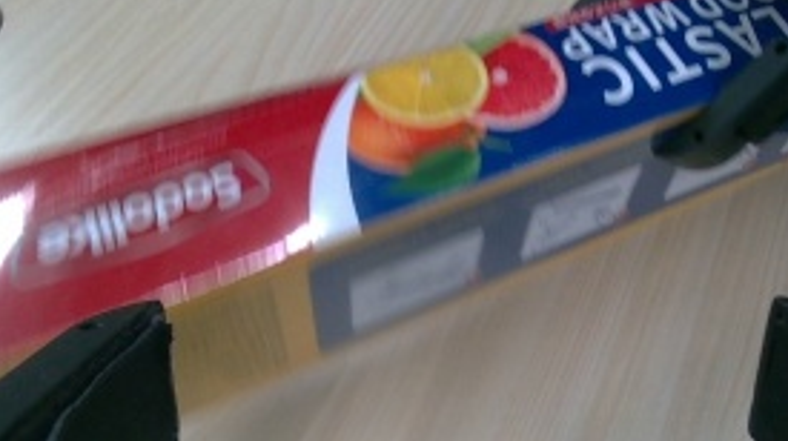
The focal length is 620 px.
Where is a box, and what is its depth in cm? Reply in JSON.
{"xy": [319, 207], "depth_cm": 14.1}
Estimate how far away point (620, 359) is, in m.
0.258
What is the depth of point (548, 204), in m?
0.163
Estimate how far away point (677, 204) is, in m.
0.198
